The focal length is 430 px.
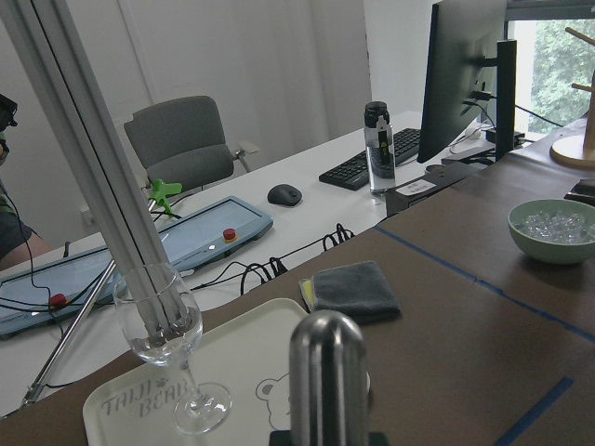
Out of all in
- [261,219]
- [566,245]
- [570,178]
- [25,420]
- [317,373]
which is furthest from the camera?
[261,219]

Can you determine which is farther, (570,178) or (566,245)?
(570,178)

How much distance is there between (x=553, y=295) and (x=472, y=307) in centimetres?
10.7

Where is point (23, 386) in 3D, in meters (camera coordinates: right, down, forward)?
(-0.474, 0.278, 0.743)

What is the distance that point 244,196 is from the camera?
126.9 centimetres

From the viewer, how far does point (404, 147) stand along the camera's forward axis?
134.3 centimetres

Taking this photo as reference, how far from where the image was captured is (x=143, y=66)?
7.583ft

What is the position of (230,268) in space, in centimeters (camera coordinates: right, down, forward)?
(-15.0, 9.6, 95.8)

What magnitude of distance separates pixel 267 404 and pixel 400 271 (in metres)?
0.297

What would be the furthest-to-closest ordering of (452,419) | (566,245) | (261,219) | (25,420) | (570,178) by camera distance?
(261,219)
(570,178)
(566,245)
(25,420)
(452,419)

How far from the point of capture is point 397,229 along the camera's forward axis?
0.786 metres

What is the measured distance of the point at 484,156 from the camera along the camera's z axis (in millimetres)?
1132

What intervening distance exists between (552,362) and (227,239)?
69.7 cm

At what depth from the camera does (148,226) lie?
0.549 meters

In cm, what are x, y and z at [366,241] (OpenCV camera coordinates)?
(12.3, 2.8, 77.3)

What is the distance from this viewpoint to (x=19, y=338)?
86.1 centimetres

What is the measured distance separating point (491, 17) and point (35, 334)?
1.232 m

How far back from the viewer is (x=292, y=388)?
0.112 meters

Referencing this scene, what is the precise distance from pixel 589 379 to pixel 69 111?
63.2cm

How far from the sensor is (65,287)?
957 millimetres

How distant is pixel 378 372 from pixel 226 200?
0.779 m

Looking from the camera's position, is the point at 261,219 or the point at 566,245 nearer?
the point at 566,245

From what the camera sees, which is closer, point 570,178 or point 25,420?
point 25,420
